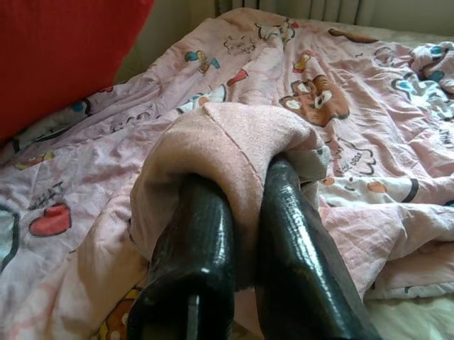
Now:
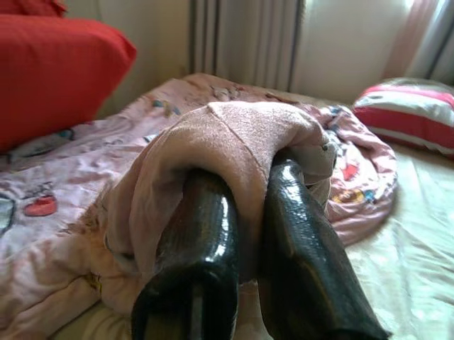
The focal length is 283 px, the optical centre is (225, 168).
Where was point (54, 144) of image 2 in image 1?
[69, 121]
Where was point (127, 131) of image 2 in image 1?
[155, 98]
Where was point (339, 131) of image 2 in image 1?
[444, 80]
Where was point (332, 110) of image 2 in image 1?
[432, 49]
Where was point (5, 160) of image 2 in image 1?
[11, 147]
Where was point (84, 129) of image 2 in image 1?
[102, 99]
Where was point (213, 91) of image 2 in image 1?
[260, 31]
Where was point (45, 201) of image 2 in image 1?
[55, 212]
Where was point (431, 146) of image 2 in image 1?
out of view
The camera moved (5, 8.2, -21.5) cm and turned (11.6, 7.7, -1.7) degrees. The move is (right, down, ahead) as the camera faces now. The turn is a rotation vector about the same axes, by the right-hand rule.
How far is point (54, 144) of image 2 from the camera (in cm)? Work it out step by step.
In image 1: (69, 121)
Lens distortion: small
Without the rotation = (69, 121) rotated by (-11.6, -7.7, 1.7) degrees = (19, 172)
Parallax in x = 19 − 54 = -35 px
Pixels from centre = 19 − 225 = -206 px
Depth = (focal length × move right − pixels from centre × move ahead) ÷ parallax = (283 × 5 − (-206) × (-21.5)) ÷ (-35) = (1415 − 4429) ÷ (-35) = -3014 ÷ (-35) = 86.1 cm
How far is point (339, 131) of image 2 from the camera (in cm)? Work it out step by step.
In image 1: (444, 80)
Lens distortion: small
Without the rotation = (444, 80) rotated by (-11.6, -7.7, 1.7) degrees = (384, 150)
Parallax in x = 384 − 339 = 45 px
Pixels from centre = 384 − 225 = 159 px
Depth = (focal length × move right − pixels from centre × move ahead) ÷ parallax = (283 × 5 − 159 × (-21.5)) ÷ 45 = (1415 − (-3418.5)) ÷ 45 = 4833.5 ÷ 45 = 107.4 cm
